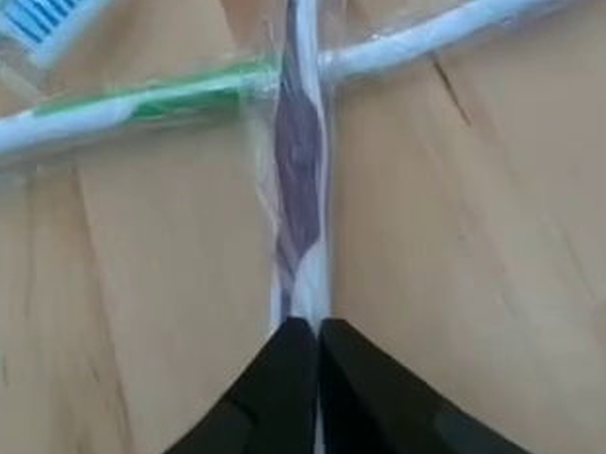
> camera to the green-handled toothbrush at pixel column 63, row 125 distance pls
roughly 142mm
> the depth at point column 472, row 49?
roughly 133mm
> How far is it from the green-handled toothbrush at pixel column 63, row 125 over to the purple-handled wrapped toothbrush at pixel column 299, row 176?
roughly 58mm
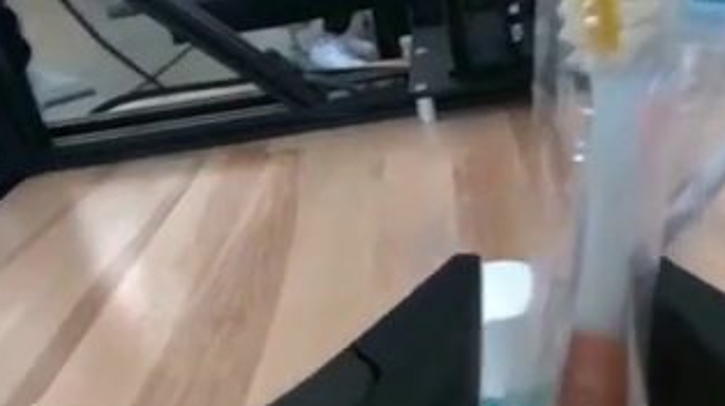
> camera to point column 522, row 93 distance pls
roughly 538mm
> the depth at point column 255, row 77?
roughly 557mm
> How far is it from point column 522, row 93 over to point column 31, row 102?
roughly 358mm
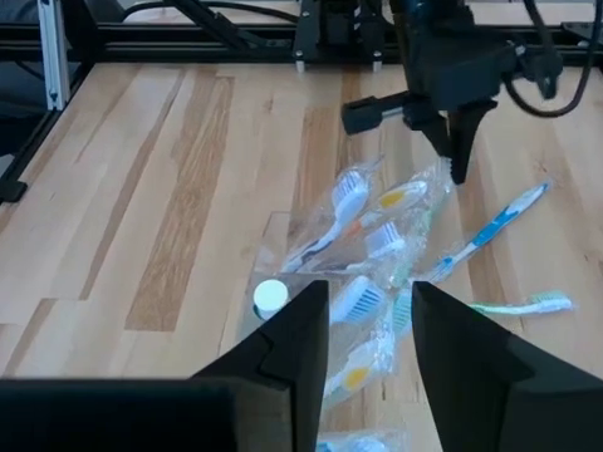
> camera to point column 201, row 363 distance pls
roughly 340mm
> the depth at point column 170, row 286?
roughly 384mm
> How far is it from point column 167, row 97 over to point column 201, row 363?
roughly 362mm
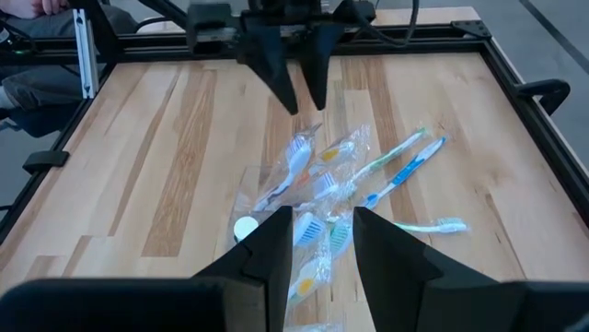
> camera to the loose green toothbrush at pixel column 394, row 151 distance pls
roughly 430mm
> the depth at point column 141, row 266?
roughly 345mm
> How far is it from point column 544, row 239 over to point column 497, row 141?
roughly 151mm
